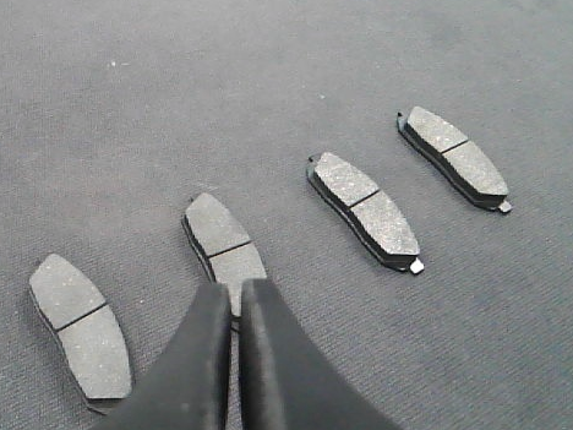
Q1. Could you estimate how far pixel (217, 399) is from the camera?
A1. The distance from the camera to pixel (217, 399) comes out to 8.5 centimetres.

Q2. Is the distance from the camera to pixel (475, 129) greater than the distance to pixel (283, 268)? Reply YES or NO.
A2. YES

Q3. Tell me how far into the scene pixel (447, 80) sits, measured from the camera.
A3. The image puts pixel (447, 80) at a depth of 54.9 centimetres.

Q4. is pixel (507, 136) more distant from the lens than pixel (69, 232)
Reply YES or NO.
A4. YES

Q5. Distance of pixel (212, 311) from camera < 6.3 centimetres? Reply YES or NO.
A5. NO

